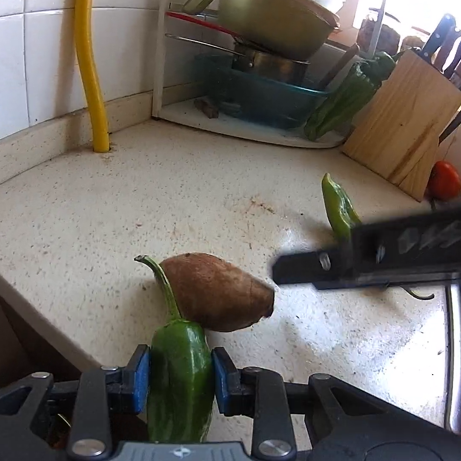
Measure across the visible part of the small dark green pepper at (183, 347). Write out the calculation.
Actual span ≈ 2.5 cm
Edge pixels: (150, 350), (208, 346)
Apparent span = sqrt((208 - 150)^2 + (350 - 346)^2) = 58 px
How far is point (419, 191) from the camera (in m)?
0.379
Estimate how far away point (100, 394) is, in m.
0.083
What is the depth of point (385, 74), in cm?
33.9
